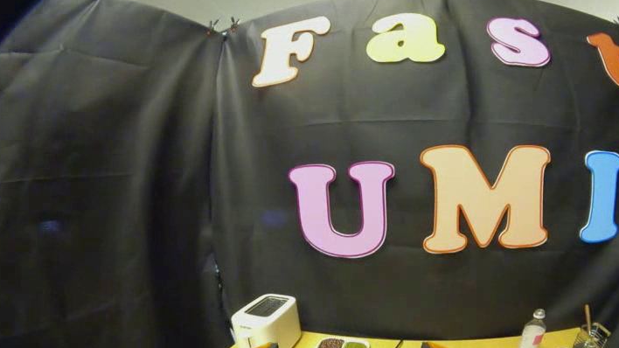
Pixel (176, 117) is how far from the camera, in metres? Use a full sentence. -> Relative to the camera, pixel (176, 117) sits at a depth of 0.874 m.
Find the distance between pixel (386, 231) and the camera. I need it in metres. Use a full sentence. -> The estimated depth of pixel (386, 231) from the camera is 0.687 m.
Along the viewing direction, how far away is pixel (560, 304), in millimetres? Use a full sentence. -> Pixel (560, 304) appears at a camera distance of 458 mm.
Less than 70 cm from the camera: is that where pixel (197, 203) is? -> No.
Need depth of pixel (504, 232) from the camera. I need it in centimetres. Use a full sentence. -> Pixel (504, 232) sits 55.0 cm from the camera.
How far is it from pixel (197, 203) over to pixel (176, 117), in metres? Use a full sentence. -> Going straight from pixel (197, 203) to pixel (176, 117) covers 0.346 m.
